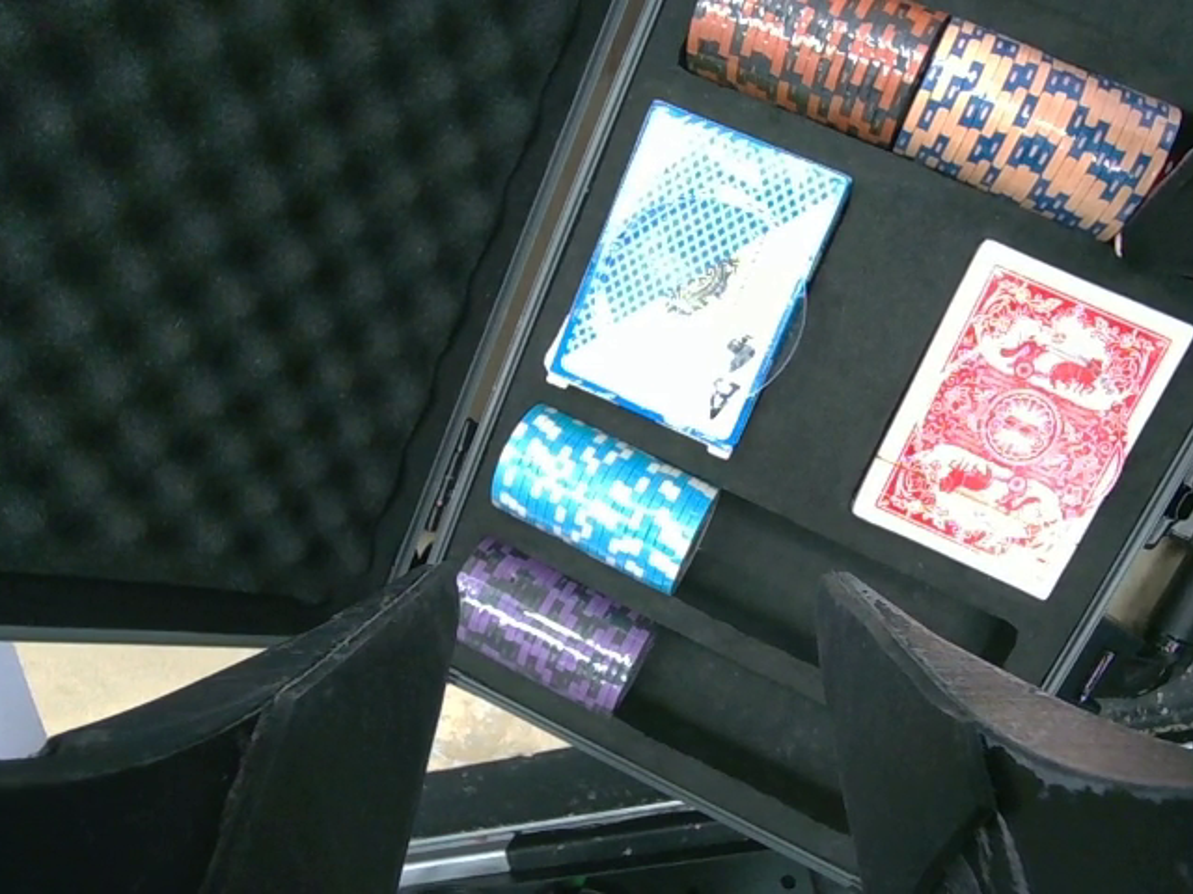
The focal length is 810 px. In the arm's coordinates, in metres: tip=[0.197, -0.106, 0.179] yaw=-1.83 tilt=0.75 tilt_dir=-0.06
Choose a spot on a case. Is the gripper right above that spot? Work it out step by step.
Case: pixel (239, 209)
Where the gripper would land: (717, 489)
Error right in the picture ≈ -0.134 m
Error up in the picture ≈ 0.084 m
Picture right, in the arm's axes = (cos(yaw), sin(yaw)) = (cos(-1.83), sin(-1.83)) = (-0.256, -0.967)
Picture up, in the arm's axes = (-sin(yaw), cos(yaw)) = (0.967, -0.256)
Move = error right × picture right + error up × picture up = -0.134 × (-0.256, -0.967) + 0.084 × (0.967, -0.256) = (0.116, 0.108) m
Target = tip + move = (0.197, -0.106) + (0.116, 0.108) = (0.313, 0.002) m
Length of the move = √(0.116² + 0.108²) = 0.158 m
Lined up (within 0.02 m)? 0.158 ≥ 0.02, so no
